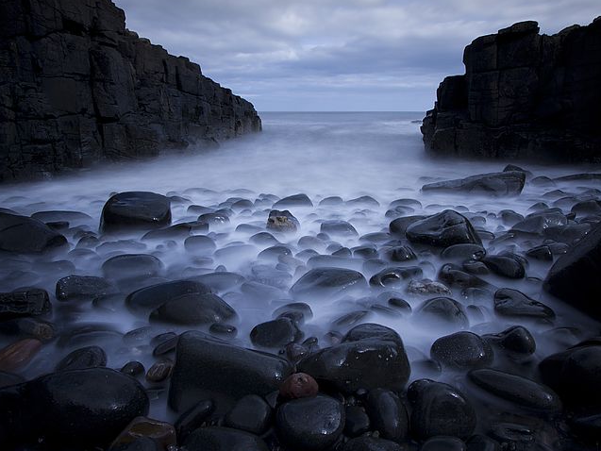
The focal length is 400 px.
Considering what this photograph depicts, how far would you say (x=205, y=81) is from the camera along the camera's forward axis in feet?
46.1

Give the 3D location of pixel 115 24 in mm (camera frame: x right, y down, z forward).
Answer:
(-3631, -3953, 8494)

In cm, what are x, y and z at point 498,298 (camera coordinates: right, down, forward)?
(125, 46, 243)

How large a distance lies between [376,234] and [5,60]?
622 centimetres

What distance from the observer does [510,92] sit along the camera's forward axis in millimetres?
9263

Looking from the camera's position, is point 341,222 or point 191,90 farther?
point 191,90

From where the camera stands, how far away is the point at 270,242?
12.3 ft

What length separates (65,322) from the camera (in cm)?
240

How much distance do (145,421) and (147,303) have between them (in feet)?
3.68

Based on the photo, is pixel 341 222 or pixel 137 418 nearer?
pixel 137 418

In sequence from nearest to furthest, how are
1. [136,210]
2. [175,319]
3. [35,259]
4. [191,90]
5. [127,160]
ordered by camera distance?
[175,319], [35,259], [136,210], [127,160], [191,90]

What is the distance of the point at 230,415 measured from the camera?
5.04 feet

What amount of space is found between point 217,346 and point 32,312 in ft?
4.30

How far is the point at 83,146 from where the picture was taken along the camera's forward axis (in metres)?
7.82

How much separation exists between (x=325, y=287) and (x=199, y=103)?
473 inches

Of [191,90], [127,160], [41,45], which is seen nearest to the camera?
[41,45]

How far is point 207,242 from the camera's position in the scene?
12.2ft

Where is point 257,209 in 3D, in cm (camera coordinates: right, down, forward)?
(-55, -19, 523)

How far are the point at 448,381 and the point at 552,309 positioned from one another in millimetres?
1025

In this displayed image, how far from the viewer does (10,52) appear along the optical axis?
6466 millimetres

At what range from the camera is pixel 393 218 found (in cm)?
471

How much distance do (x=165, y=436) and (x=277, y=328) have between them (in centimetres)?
84

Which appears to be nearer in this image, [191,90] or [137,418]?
[137,418]
